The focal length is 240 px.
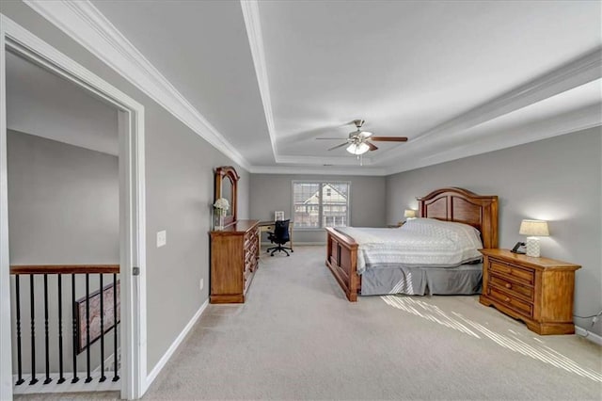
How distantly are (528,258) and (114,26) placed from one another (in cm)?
444

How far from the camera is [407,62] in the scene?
2.03 meters

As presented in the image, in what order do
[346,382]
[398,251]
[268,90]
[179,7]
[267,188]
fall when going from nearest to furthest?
[179,7], [346,382], [268,90], [398,251], [267,188]

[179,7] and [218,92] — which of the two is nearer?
[179,7]

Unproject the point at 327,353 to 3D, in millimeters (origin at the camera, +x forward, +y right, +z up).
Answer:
(2234, 252, -1436)

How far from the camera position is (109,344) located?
12.9ft

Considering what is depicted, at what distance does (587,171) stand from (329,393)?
11.3 ft

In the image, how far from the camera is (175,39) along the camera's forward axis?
145cm

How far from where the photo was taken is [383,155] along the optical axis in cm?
583

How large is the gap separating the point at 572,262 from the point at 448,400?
2.34m

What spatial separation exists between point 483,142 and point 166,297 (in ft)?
15.8

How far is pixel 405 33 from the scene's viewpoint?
1670 mm

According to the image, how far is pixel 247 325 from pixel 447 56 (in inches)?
128

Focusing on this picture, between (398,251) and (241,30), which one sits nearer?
(241,30)

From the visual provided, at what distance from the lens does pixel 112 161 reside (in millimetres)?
3986

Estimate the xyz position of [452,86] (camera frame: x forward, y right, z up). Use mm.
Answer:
(2420, 1546, 1163)

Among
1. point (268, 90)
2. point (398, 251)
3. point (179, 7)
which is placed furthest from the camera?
point (398, 251)

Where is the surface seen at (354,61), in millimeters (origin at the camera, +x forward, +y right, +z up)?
(2037, 455, 1188)

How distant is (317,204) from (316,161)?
161cm

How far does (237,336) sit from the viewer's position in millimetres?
2492

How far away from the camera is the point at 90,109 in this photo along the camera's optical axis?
7.24 ft

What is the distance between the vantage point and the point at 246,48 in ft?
4.99
